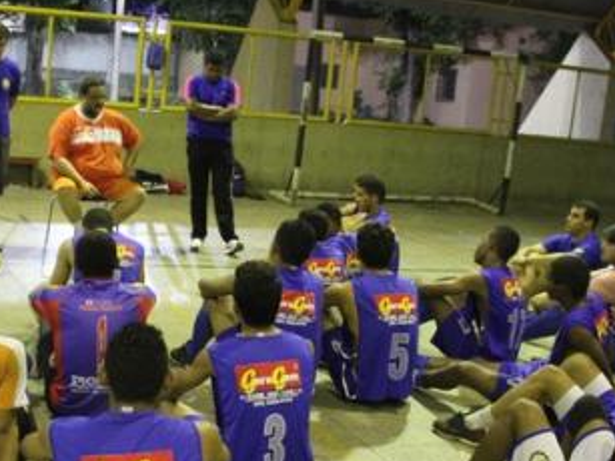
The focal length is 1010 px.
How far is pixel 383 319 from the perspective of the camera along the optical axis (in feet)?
17.8

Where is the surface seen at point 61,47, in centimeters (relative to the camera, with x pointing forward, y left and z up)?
(3245, 794, 592)

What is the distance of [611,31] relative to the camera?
19.7 m

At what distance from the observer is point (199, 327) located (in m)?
5.57

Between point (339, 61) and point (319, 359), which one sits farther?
point (339, 61)

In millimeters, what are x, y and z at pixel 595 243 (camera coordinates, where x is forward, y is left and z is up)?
(7619, -2090, -103)

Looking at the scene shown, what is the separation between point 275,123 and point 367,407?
10058mm

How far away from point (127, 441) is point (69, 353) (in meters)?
1.67

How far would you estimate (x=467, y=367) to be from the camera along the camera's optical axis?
225 inches

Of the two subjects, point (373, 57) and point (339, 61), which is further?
point (373, 57)

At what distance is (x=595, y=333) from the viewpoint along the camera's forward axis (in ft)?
17.6

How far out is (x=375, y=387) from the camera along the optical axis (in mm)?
5592

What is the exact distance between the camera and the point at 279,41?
56.9 ft

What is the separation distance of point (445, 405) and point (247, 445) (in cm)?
209

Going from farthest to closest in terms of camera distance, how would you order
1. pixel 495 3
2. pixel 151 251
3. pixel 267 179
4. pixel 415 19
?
pixel 415 19
pixel 495 3
pixel 267 179
pixel 151 251

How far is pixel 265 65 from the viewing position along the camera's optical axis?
17.4 meters

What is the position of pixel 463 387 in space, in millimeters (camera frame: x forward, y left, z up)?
(6176, -939, -952)

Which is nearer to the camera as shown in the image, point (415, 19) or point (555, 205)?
point (555, 205)

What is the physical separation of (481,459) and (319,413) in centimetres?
146

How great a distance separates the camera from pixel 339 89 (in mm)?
16311

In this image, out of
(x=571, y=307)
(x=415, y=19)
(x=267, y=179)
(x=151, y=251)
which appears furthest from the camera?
(x=415, y=19)

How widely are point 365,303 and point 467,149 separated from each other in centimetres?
1195

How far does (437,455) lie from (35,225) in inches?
265
